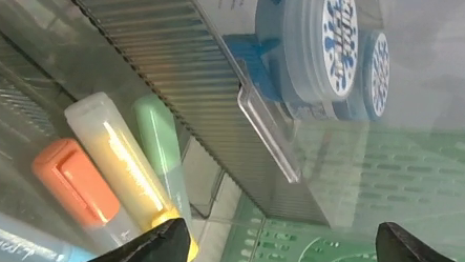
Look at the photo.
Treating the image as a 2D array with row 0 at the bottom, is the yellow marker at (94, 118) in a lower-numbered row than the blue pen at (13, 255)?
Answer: no
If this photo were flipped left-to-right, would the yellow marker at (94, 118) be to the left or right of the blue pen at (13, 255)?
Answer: left
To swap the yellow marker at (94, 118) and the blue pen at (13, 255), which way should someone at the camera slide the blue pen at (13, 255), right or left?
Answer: right
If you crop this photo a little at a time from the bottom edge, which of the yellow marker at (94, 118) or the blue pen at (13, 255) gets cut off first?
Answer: the blue pen
